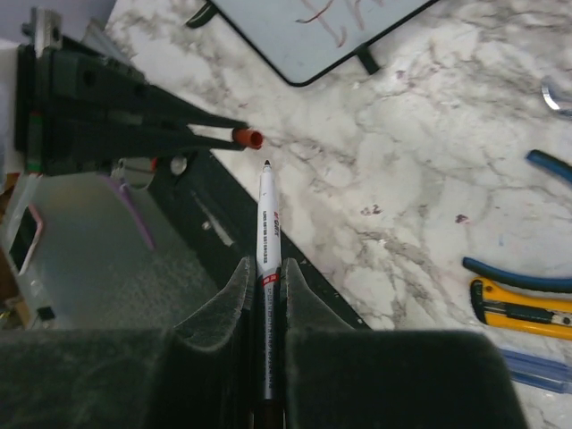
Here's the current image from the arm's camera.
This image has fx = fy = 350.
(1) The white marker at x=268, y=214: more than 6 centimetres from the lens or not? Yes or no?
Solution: yes
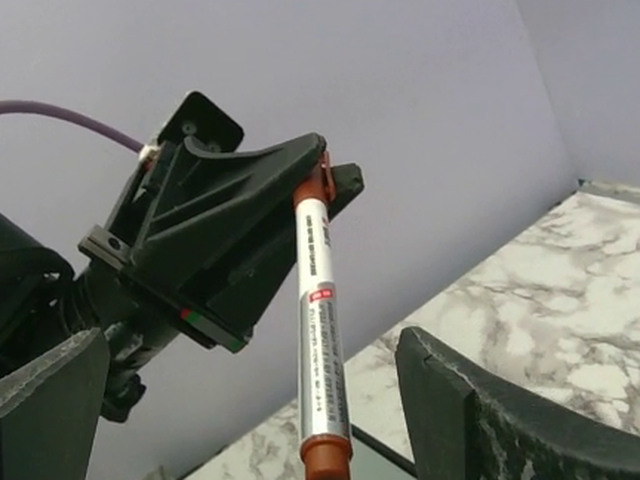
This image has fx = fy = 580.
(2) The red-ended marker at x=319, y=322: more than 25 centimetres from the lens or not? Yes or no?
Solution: no
